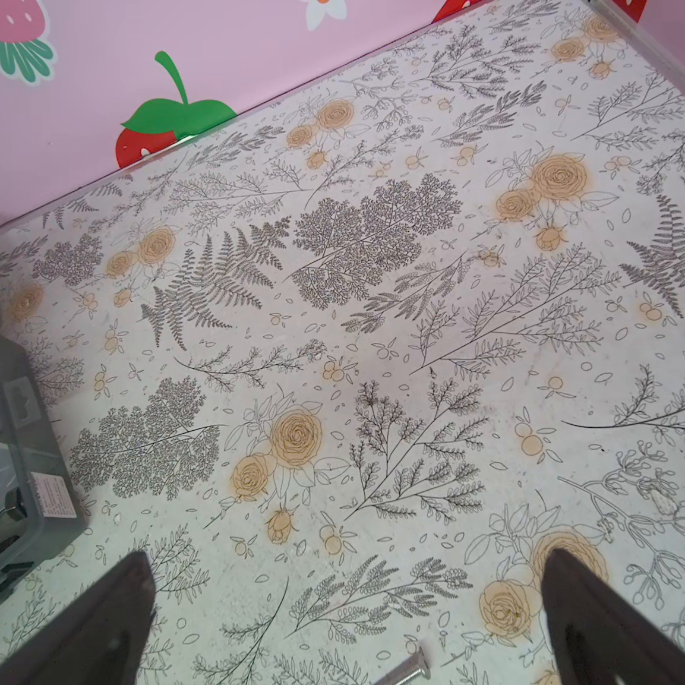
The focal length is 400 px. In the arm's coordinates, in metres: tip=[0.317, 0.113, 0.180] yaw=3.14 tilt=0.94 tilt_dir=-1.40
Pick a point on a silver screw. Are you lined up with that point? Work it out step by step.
Silver screw: pixel (400, 674)
Going straight down, the gripper lands at: (414, 567)
Offset right in the image: about -0.011 m
Offset up in the image: about -0.049 m
Image right, in the arm's axes = (cos(yaw), sin(yaw)) = (cos(3.14), sin(3.14)) = (-1.000, 0.002)
Image up, in the arm's axes = (-sin(yaw), cos(yaw)) = (-0.002, -1.000)
Move = offset right * image right + offset up * image up = -0.011 * (-1.000, 0.002) + (-0.049) * (-0.002, -1.000) = (0.011, 0.049) m
Goal = tip + move = (0.317, 0.113) + (0.011, 0.049) = (0.328, 0.162) m
Distance to move = sqrt(0.011^2 + 0.049^2) = 0.050 m
Lined up (within 0.02 m)? 0.050 >= 0.02, so no
